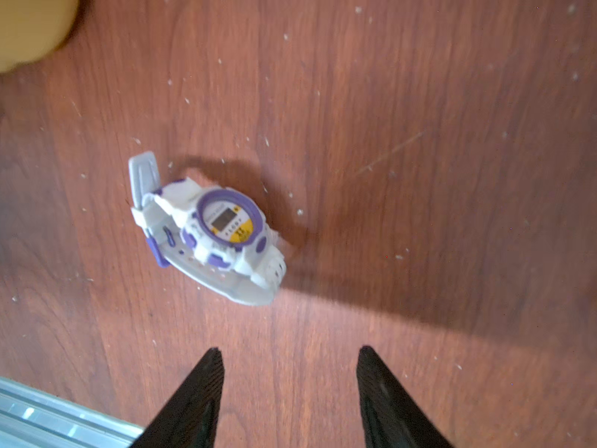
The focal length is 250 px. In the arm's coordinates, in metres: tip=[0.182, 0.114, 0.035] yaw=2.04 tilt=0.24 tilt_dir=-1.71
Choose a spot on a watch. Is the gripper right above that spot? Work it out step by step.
Watch: pixel (208, 232)
Spot straight below the gripper: (307, 312)
Gap right in the picture: about -0.031 m
Gap up in the picture: about 0.047 m
Picture right, in the arm's axes = (cos(yaw), sin(yaw)) = (cos(2.04), sin(2.04)) = (-0.452, 0.892)
Picture up, in the arm's axes = (-sin(yaw), cos(yaw)) = (-0.892, -0.452)
Move = gap right * picture right + gap up * picture up = -0.031 * (-0.452, 0.892) + 0.047 * (-0.892, -0.452) = (-0.028, -0.049) m
Target = tip + move = (0.182, 0.114) + (-0.028, -0.049) = (0.154, 0.065) m
Length of the move = sqrt((-0.028)^2 + (-0.049)^2) = 0.056 m
Lined up (within 0.02 m)? 0.056 >= 0.02, so no
